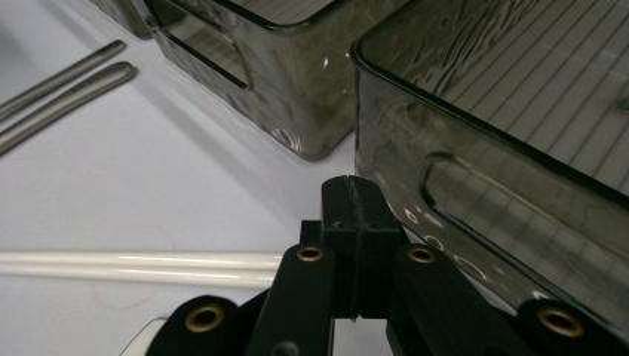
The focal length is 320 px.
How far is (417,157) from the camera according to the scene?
10.2cm

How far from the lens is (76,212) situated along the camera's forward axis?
16.6 cm

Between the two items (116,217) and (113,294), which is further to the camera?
(116,217)

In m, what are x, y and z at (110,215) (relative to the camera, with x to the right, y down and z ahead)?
(-0.103, 0.019, 0.163)

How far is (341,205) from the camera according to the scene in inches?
3.26

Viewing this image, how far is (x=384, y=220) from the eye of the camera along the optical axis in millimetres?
76

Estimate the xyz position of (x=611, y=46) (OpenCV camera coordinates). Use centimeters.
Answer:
(17.2, -7.6, 18.6)

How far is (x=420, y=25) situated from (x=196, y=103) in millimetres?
139

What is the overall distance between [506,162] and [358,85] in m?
0.05

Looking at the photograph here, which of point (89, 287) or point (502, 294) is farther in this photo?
point (89, 287)

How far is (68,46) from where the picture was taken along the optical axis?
24.6cm

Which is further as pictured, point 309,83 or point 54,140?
point 54,140

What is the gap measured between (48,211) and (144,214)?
5.6 centimetres

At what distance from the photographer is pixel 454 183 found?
0.497 feet

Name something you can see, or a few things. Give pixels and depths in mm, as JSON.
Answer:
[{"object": "chopsticks", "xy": [135, 267], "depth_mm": 146}]

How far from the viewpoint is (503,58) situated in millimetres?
189

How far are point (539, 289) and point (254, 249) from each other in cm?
10.6

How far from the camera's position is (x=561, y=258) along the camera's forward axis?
5.05 inches
